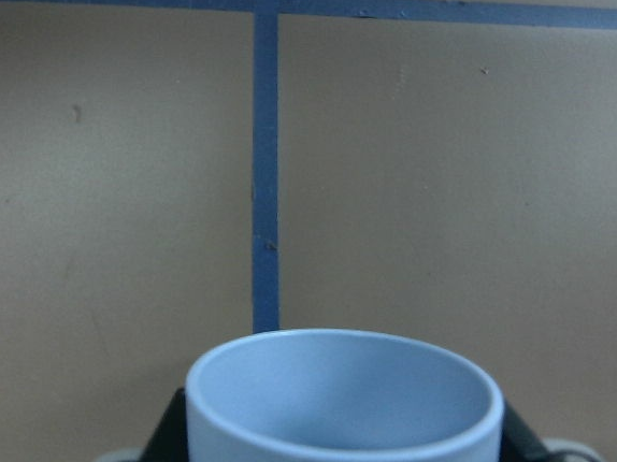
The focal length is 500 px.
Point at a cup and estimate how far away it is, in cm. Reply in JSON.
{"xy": [304, 403], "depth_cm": 15.9}
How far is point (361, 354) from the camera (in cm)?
16.4
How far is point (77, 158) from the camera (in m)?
0.190
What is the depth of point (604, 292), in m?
0.200
